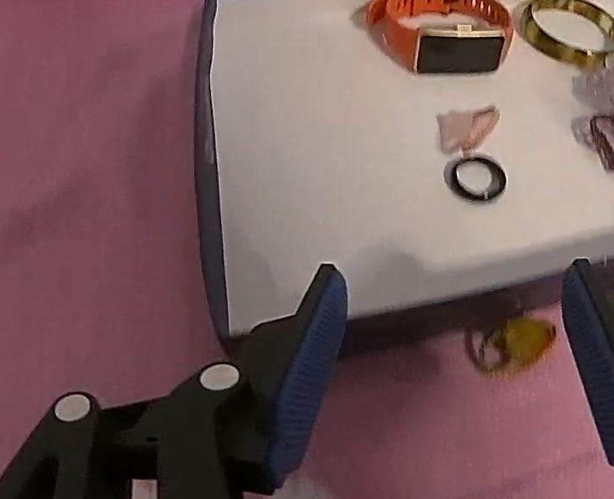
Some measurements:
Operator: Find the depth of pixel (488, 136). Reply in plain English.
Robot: Seen from the camera, pixel (488, 136) lies at a depth of 210 mm.
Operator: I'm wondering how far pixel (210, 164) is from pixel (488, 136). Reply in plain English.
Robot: Straight-line distance, pixel (488, 136) to pixel (210, 164): 117 mm.
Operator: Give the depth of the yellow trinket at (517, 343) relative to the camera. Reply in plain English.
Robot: From where the picture was taken, the yellow trinket at (517, 343) is about 155 mm away.
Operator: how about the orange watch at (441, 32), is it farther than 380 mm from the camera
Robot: No
